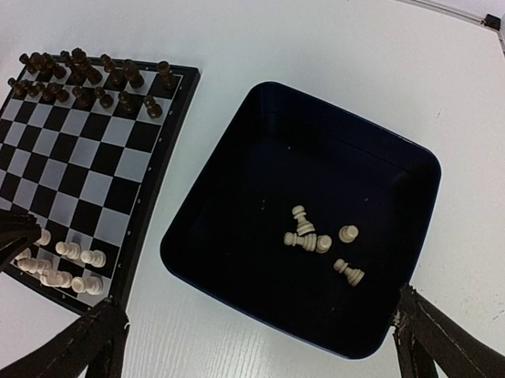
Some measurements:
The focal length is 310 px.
### Determine whether the dark blue tray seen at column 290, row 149 is within 10cm of the end-effector fingertips. Return a boolean.
False

### Estimate depth: the board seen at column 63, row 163.
29.4cm.

### Does reaching the board mean moving the hand left or right?
Left.

